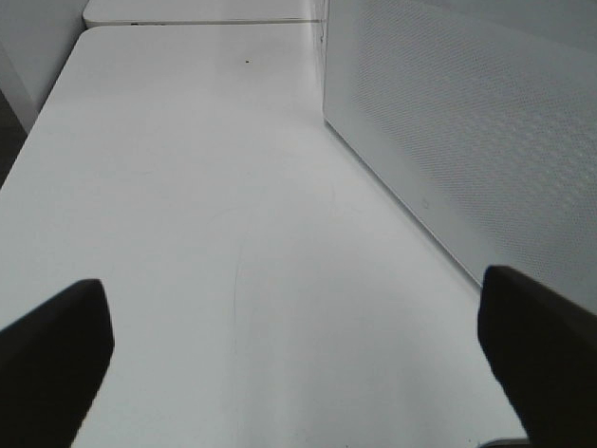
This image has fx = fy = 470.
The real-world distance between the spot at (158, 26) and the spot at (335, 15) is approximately 0.36 m.
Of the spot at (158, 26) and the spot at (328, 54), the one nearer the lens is the spot at (328, 54).
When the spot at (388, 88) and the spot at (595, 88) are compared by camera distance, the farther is the spot at (388, 88).
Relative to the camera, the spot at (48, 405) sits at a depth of 0.10 m.
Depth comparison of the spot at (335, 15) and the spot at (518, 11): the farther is the spot at (335, 15).
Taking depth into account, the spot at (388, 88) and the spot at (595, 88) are 0.18 m apart.
